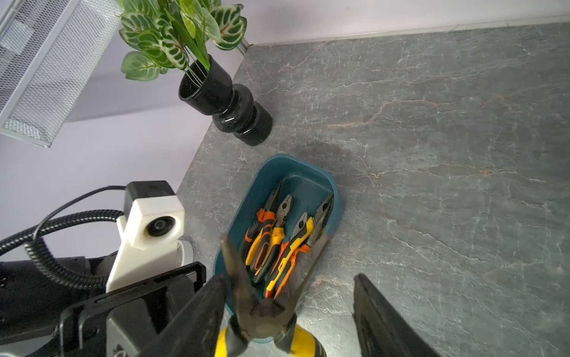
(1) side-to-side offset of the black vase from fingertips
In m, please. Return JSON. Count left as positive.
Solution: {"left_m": 0.123}
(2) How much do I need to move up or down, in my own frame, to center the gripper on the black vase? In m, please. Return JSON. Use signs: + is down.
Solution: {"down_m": -0.037}
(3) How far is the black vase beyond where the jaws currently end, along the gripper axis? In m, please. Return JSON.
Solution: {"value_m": 0.318}
